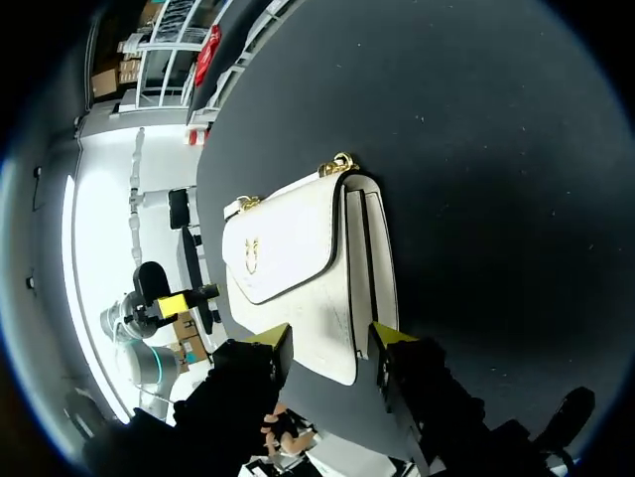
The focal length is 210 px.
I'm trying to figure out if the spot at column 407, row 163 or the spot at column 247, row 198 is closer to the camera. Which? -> spot at column 407, row 163
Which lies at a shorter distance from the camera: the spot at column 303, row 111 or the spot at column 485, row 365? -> spot at column 485, row 365
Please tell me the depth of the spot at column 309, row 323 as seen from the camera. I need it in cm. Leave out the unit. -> 13.1
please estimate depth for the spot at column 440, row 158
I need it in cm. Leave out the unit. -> 10.8
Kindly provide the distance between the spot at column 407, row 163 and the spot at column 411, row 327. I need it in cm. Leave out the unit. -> 11.5
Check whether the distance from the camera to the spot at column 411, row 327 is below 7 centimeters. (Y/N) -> N
